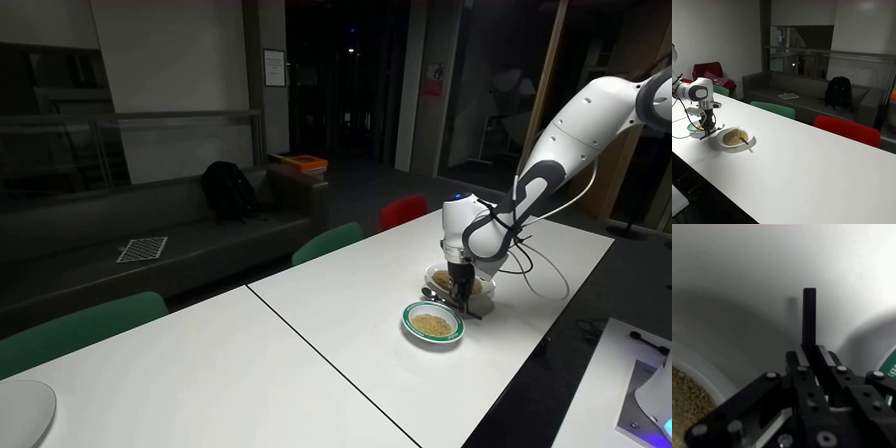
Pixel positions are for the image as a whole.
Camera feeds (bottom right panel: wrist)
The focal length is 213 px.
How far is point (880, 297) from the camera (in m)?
0.189
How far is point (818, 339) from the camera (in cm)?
20.0
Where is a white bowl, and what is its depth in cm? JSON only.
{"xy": [675, 354], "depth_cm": 19.2}
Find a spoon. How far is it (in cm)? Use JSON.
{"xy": [809, 317], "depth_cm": 16.6}
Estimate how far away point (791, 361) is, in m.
0.138
